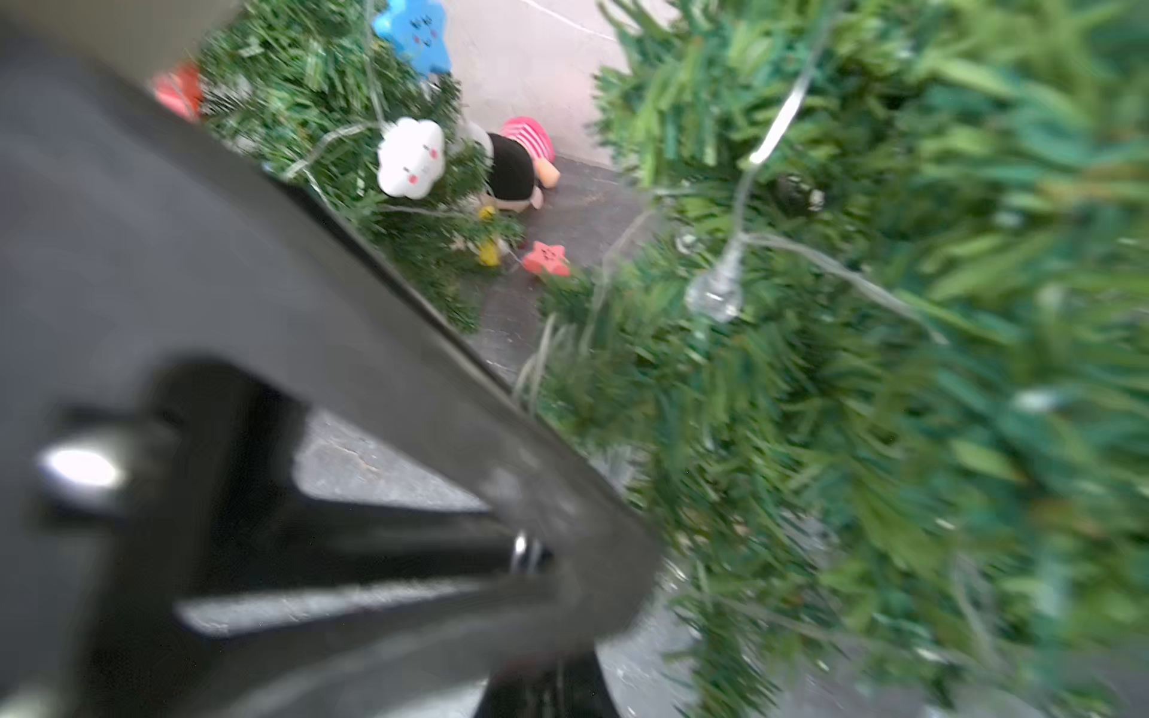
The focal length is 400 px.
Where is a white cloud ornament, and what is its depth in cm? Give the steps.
Pixel: (409, 158)
Edges: (377, 158), (445, 158)
Size in pixels = 445 − 377 = 68 px
Actual size ≈ 4.3 cm
Depth = focal length × actual size / size in pixels = 400 × 4.3 / 68 = 25.3 cm
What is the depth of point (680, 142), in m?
0.093
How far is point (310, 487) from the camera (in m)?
0.383
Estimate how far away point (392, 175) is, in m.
0.265
